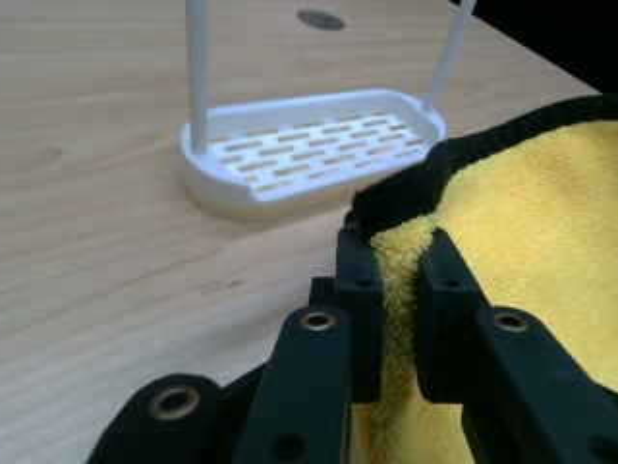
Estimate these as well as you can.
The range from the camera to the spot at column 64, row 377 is 6 inches.
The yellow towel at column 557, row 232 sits 5 inches from the camera.
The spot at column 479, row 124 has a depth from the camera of 13 inches.
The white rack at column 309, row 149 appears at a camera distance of 10 inches.
